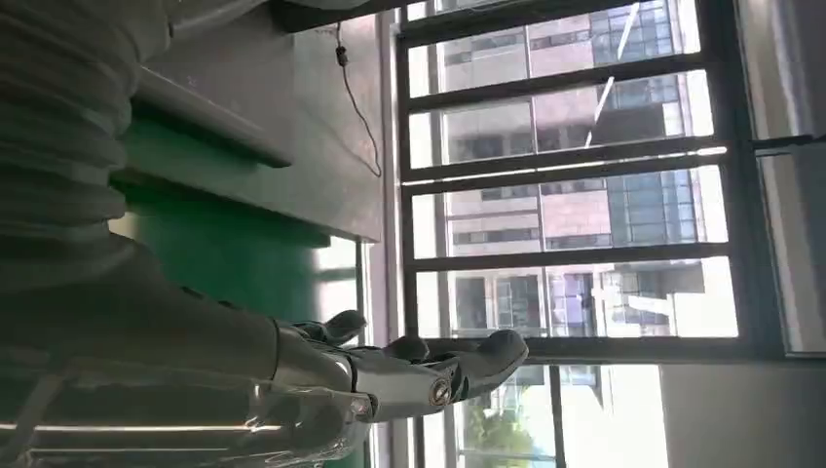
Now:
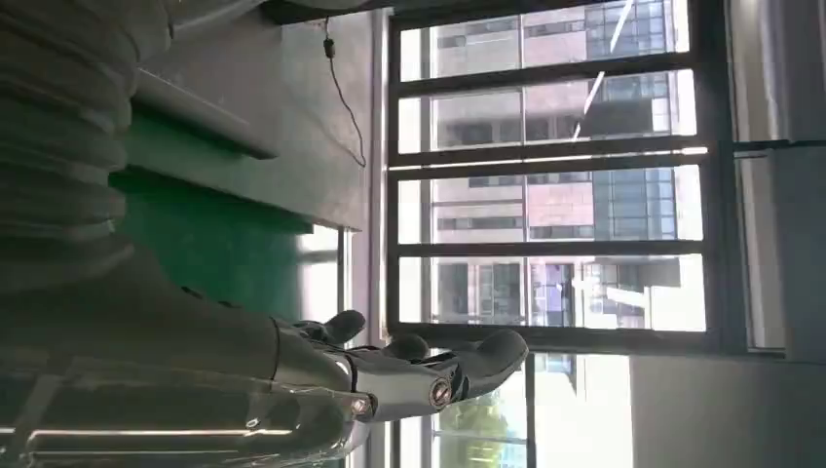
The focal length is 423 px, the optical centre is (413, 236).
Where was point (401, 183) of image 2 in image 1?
[415, 198]
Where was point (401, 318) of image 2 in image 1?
[421, 333]
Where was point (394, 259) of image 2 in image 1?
[410, 274]
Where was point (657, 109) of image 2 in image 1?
[669, 113]
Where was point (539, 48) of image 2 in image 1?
[545, 59]
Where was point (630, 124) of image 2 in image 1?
[642, 130]
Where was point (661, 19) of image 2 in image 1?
[667, 24]
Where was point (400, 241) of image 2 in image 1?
[416, 256]
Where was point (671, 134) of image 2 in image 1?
[685, 136]
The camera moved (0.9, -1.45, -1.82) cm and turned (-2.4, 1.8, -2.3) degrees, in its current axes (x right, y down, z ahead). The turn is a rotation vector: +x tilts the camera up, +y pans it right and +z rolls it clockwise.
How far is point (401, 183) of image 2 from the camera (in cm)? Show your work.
Same point in image 1: (415, 198)
Lens distortion: small
Without the rotation = (415, 198) rotated by (2.4, -1.8, 2.3) degrees = (404, 180)
Parallax in x = 404 − 401 = 3 px, too small to triangulate
Depth ≈ 295.0 cm
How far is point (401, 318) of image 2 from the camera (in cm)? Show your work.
Same point in image 1: (421, 333)
Lens distortion: small
Without the rotation = (421, 333) rotated by (2.4, -1.8, 2.3) degrees = (404, 314)
Parallax in y = 314 − 318 = -4 px, too small to triangulate
Depth ≈ 280.7 cm
